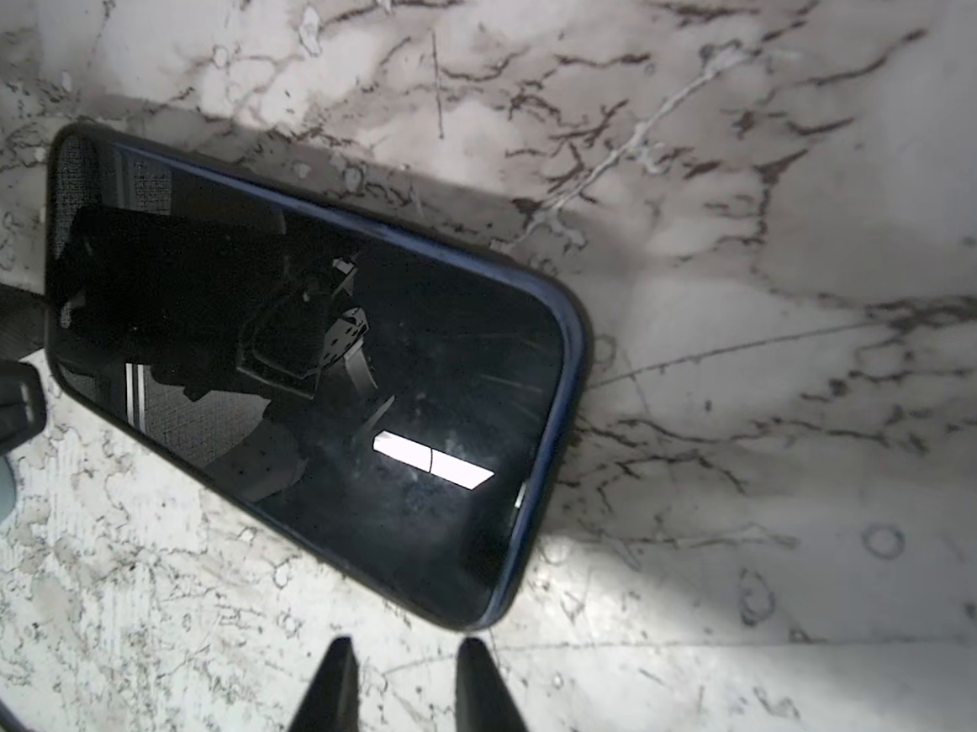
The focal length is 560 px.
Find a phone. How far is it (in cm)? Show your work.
Position in the image: (344, 364)
Edges: (239, 504), (337, 206)
Apparent size = √((337 − 239)² + (504 − 206)²) = 314 px
True size ≈ 7.4 cm
Depth = focal length × true size ÷ apparent size = 560 × 7.4 ÷ 314 = 13.2 cm
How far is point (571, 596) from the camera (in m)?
0.12
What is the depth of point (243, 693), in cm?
16.6
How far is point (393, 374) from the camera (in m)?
0.12
